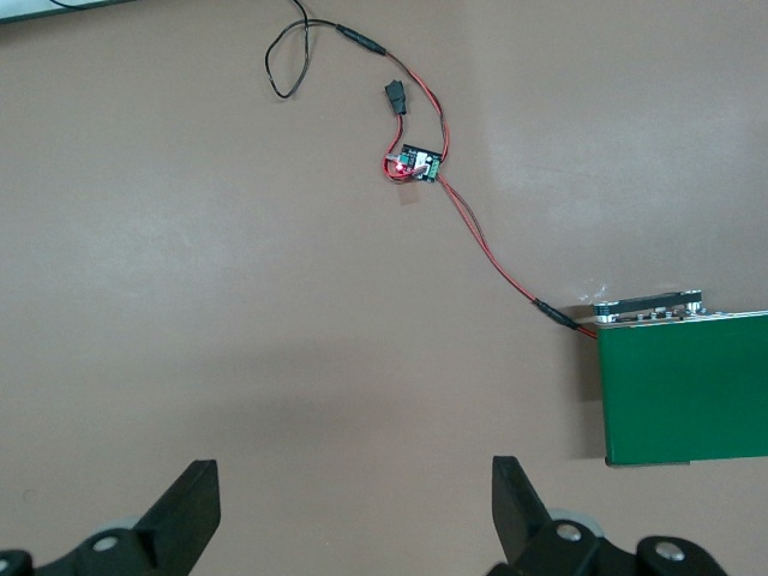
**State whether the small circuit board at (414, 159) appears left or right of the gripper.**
Looks like right.

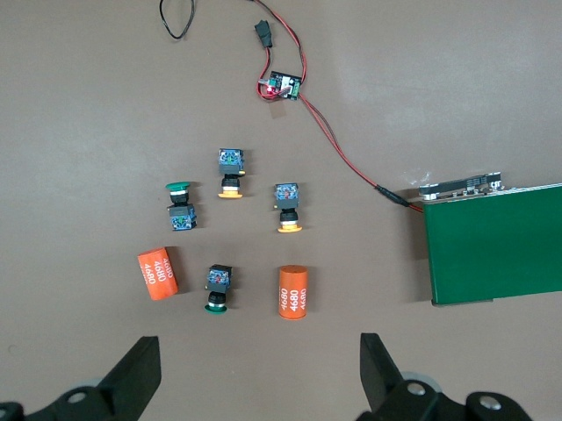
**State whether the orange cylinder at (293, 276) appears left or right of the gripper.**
Looks like right.

